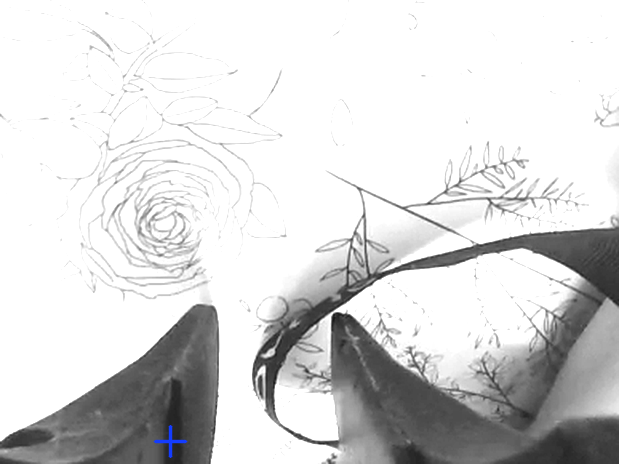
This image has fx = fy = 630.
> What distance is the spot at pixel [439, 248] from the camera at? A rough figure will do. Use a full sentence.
The spot at pixel [439, 248] appears at a camera distance of 0.16 metres.
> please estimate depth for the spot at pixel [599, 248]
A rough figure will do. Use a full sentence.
Measured from the camera, the spot at pixel [599, 248] is 0.16 metres away.
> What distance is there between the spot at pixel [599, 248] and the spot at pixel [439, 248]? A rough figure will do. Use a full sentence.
Measured in 3D, the distance from the spot at pixel [599, 248] to the spot at pixel [439, 248] is 0.04 metres.
